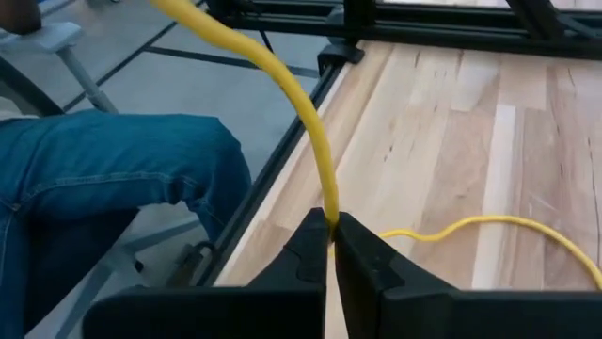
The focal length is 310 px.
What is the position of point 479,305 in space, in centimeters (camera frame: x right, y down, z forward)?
(2.1, 1.6, 3.6)

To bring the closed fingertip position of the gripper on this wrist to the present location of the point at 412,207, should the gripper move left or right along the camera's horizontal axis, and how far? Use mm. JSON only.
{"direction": "right", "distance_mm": 86}

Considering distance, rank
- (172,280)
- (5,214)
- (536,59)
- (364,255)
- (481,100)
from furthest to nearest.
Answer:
(5,214) → (536,59) → (481,100) → (172,280) → (364,255)

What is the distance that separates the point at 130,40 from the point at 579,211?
278.6 centimetres

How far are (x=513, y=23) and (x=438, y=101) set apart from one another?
0.162 m

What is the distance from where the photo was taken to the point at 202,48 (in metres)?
2.059

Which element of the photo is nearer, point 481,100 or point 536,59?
point 481,100

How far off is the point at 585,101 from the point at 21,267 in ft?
2.837

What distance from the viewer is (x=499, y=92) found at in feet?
1.089

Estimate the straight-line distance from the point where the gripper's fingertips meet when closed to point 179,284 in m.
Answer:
0.166

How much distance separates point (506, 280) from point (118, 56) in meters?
2.640

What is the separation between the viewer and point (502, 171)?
0.272 meters

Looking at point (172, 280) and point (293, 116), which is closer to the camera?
point (172, 280)

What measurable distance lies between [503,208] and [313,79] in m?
1.465

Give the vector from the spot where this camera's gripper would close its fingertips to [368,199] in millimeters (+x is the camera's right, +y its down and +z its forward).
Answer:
(50, 7, 169)

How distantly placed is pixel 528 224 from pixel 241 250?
235mm

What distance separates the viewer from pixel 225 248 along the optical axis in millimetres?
271

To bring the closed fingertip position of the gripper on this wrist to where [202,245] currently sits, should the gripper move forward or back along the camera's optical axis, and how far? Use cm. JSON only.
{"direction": "forward", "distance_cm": 14.7}

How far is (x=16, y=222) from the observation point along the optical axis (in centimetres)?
57.1

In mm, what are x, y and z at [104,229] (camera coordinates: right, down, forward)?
(-436, 128, 668)

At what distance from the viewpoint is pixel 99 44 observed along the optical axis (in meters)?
2.359

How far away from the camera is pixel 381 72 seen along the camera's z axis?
15.19 inches

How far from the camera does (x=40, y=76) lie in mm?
2191

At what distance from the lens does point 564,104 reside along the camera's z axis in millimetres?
307

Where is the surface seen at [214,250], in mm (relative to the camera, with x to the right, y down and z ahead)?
(-77, 71, 270)

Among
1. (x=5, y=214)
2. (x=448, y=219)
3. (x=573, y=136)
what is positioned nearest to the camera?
(x=448, y=219)
